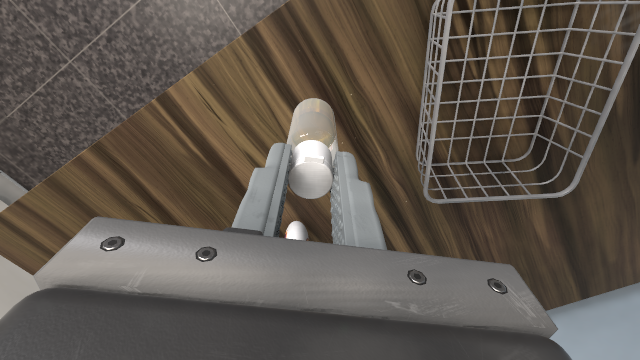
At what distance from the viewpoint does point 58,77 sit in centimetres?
114.1

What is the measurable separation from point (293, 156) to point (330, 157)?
2.0 cm

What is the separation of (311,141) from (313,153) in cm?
1.5

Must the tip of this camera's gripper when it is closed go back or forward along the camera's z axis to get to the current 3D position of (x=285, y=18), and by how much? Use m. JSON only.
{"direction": "forward", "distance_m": 0.209}

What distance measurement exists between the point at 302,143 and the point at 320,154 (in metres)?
0.02

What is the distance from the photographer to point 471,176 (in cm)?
48.7

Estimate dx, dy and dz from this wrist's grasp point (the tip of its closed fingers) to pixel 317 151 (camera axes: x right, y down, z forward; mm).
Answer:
(3, -6, -11)

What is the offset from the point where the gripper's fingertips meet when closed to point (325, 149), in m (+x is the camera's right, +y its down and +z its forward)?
(0.008, -0.007, -0.003)

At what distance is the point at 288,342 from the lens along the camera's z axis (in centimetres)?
5.4

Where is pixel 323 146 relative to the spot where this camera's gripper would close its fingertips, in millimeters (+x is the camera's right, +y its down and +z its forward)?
(6, -9, -2)

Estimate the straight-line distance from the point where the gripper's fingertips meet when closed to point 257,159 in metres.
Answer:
0.33

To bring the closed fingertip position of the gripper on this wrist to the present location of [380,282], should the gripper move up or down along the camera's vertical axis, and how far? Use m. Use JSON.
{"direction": "down", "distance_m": 0.033}

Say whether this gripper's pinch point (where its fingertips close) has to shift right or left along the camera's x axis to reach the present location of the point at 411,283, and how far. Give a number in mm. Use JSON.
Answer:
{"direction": "right", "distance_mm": 26}

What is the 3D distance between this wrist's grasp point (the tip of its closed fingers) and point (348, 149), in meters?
0.31

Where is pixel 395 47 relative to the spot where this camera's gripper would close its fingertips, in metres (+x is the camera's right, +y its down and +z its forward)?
(0.103, -0.163, 0.225)

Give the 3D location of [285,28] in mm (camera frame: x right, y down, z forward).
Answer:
(-44, -192, 378)

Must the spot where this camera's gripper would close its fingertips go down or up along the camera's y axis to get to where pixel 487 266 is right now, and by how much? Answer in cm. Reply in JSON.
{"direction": "down", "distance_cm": 3.2}

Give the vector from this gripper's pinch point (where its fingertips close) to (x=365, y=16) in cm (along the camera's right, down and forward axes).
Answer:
(6.1, -19.4, 20.7)

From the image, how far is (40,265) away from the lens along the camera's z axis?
0.60 m

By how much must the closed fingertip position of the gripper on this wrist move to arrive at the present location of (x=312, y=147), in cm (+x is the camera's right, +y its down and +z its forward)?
(0.1, -0.8, -0.8)
